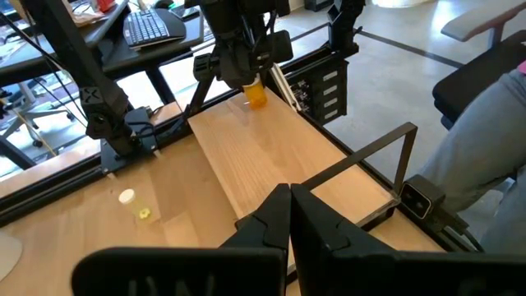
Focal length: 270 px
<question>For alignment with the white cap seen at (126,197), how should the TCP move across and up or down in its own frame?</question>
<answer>To center the white cap seen at (126,197) on the tool axis, the gripper moves 24 centimeters left and 17 centimeters down.</answer>
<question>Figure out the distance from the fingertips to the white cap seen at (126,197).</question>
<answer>The fingertips are 42 centimeters from the white cap seen at (126,197).</answer>
